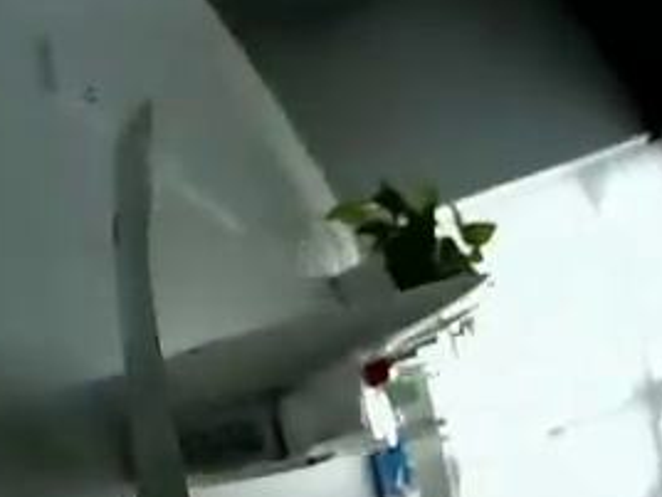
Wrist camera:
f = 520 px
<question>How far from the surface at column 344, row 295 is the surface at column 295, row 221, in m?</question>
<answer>0.26</answer>
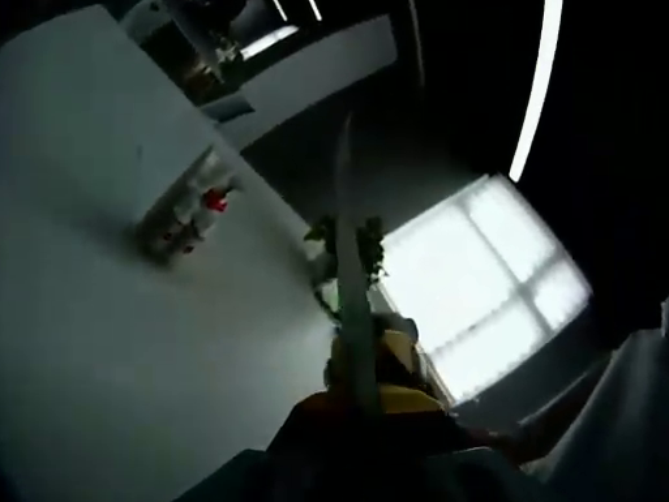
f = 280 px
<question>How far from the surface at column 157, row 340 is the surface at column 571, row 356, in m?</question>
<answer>2.99</answer>
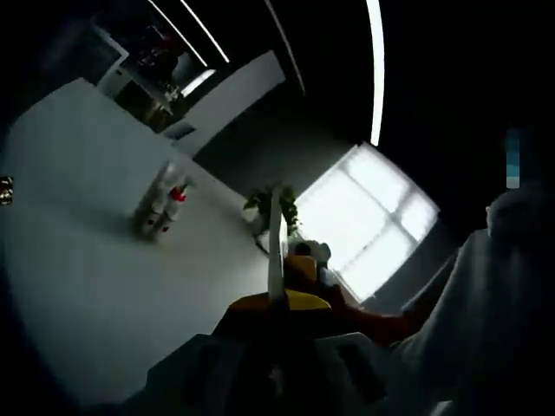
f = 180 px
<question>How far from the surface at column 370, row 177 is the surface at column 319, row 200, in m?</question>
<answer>0.91</answer>
